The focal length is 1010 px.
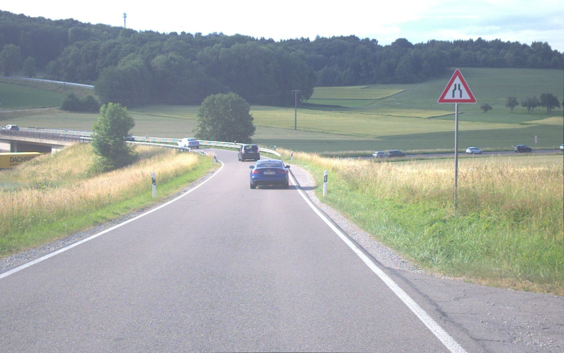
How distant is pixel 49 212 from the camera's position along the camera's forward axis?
24.6 meters

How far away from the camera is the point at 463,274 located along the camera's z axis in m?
13.9

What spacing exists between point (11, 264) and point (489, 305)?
7.65 m

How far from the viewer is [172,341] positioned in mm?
8450

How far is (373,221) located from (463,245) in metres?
6.61

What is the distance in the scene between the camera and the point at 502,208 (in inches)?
728

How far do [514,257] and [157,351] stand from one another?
7.09m

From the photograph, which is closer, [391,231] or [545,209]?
[545,209]

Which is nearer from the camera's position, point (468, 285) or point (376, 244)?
point (468, 285)

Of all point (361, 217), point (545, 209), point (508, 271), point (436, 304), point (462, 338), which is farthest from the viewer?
point (361, 217)

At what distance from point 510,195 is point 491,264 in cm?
582

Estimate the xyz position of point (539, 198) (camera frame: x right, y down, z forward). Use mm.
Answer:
(4553, 450, 17691)

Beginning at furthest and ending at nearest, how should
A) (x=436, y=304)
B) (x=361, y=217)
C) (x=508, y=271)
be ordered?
1. (x=361, y=217)
2. (x=508, y=271)
3. (x=436, y=304)

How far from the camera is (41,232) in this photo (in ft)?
66.1

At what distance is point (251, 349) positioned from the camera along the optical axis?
26.6 ft

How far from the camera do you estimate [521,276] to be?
501 inches

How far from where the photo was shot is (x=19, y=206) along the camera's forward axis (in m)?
24.4

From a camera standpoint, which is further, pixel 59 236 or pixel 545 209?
pixel 59 236

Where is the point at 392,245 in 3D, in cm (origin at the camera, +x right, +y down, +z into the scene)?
(204, 131, 1838)

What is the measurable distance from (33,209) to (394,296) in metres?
15.4

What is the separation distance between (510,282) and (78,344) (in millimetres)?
6281

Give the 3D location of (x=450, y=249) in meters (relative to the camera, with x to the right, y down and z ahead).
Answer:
(2.72, 1.21, 16.02)

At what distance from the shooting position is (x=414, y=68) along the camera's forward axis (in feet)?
71.3
